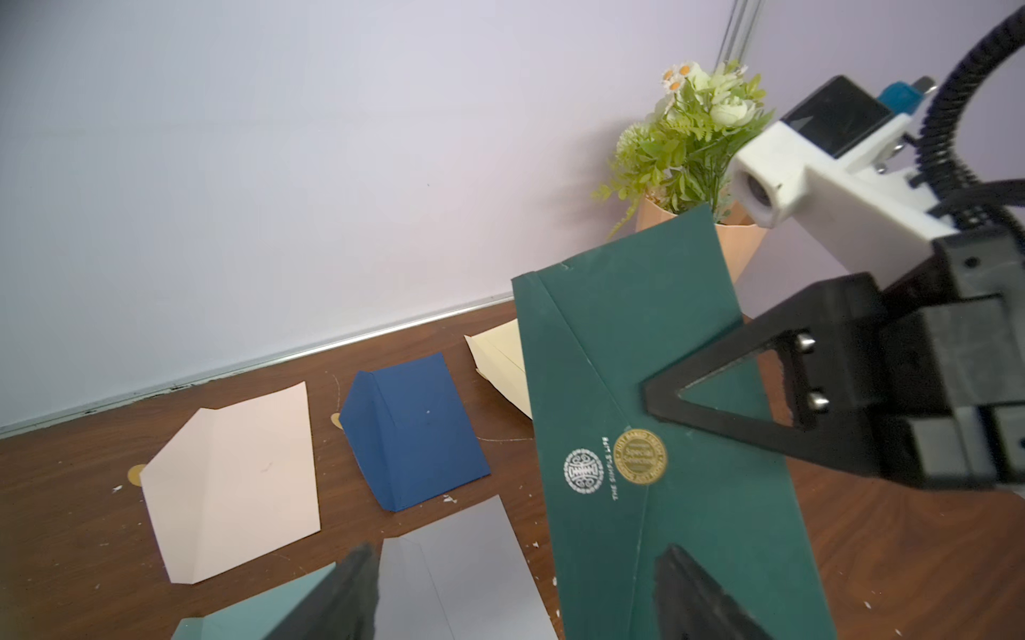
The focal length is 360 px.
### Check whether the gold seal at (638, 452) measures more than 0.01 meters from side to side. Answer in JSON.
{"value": true}

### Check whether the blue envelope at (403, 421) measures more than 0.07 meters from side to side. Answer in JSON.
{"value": true}

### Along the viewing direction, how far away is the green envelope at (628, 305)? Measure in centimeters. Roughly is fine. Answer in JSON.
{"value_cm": 18}

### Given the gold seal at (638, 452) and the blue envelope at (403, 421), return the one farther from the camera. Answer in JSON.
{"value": "blue envelope"}

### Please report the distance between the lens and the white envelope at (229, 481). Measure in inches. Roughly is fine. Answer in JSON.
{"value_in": 16}

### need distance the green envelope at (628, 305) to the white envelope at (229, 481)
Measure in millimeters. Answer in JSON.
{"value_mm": 471}

